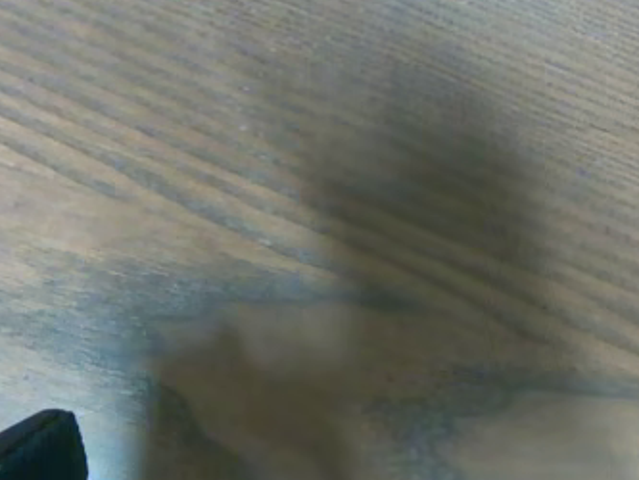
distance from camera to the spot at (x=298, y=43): 20.8 cm
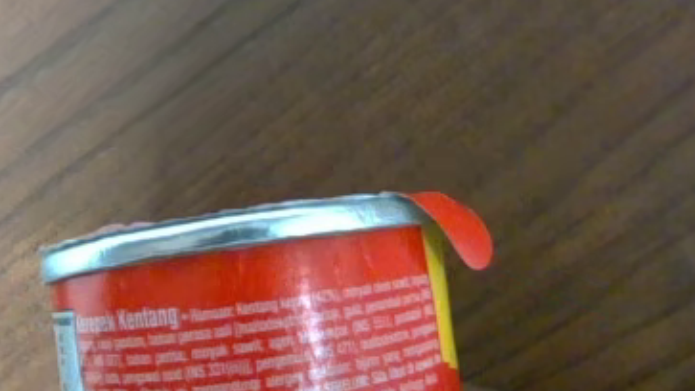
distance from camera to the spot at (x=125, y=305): 7.6 cm
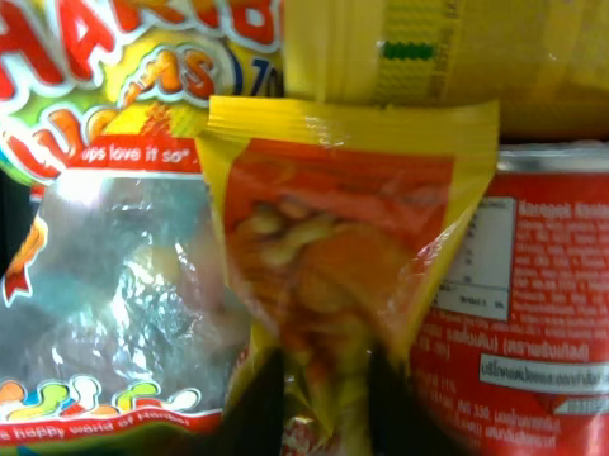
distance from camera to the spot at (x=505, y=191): 7.8 cm
